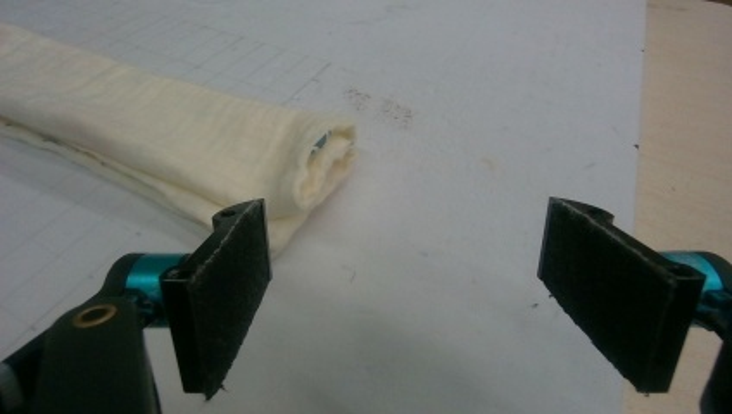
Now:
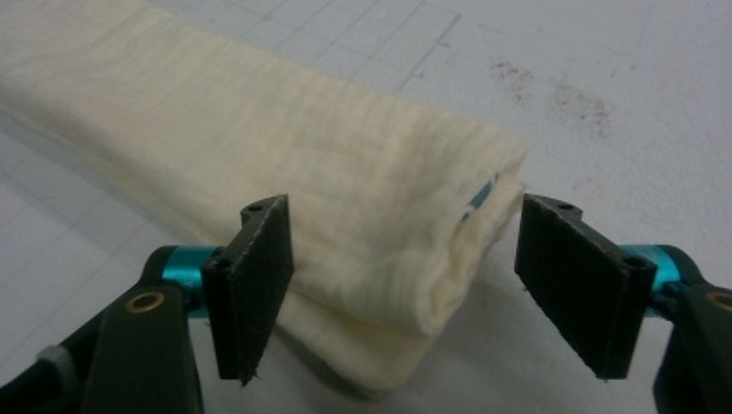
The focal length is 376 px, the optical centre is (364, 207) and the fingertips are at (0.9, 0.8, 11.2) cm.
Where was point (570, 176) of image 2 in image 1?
[380, 149]
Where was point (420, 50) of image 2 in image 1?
[299, 84]
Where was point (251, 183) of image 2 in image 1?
[191, 158]
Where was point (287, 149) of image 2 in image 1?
[214, 138]
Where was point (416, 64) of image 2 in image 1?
[295, 92]
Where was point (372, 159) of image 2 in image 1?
[267, 139]
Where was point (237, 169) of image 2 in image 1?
[183, 151]
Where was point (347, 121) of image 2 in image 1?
[252, 120]
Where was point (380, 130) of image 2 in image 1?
[272, 123]
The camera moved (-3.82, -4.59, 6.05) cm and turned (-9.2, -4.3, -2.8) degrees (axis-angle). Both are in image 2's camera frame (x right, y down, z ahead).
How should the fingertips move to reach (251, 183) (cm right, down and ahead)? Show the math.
In image 1: (191, 158)
Lens distortion: small
Corrected for the turn = (191, 158) rotated by (9.2, 4.3, 2.8) degrees = (223, 89)
Disparity in y = 89 - 183 = -94 px
Pixels from centre = 89 - 207 = -118 px
Depth = (focal length × move down - pixels from centre × move ahead) / disparity = (376 × (-4.59) - (-118) × 6.05) / (-94) = (-1725.84 - (-713.9)) / (-94) = -1011.94 / (-94) = 10.8 cm
Right of the camera = (x - centre x) × depth / focal length = (251 - 364) × 10.8 / 376 = -3.2 cm
Down from the camera = (y - centre y) × depth / focal length = (183 - 207) × 10.8 / 376 = -0.7 cm
From the fingertips = (right, down, depth) - fingertips = (-3.2, -0.7, 10.8) - (0.9, 0.8, 11.2) = (-4.1, -1.5, -0.4) cm
Is that point where the fingertips would close? maybe
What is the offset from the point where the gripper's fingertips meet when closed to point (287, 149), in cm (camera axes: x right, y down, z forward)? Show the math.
In image 1: (214, 138)
Lens distortion: small
Corrected for the turn = (214, 138) rotated by (9.2, 4.3, 2.8) degrees = (245, 69)
Disparity in y = 69 - 149 = -80 px
Pixels from centre = 69 - 207 = -138 px
Depth = (focal length × move down - pixels from centre × move ahead) / disparity = (376 × (-4.59) - (-138) × 6.05) / (-80) = (-1725.84 - (-834.9)) / (-80) = -890.94 / (-80) = 11.1 cm
Right of the camera = (x - centre x) × depth / focal length = (287 - 364) × 11.1 / 376 = -2.3 cm
Down from the camera = (y - centre y) × depth / focal length = (149 - 207) × 11.1 / 376 = -1.7 cm
From the fingertips = (right, down, depth) - fingertips = (-2.3, -1.7, 11.1) - (0.9, 0.8, 11.2) = (-3.2, -2.5, -0.1) cm
Is that point where the fingertips would close? no
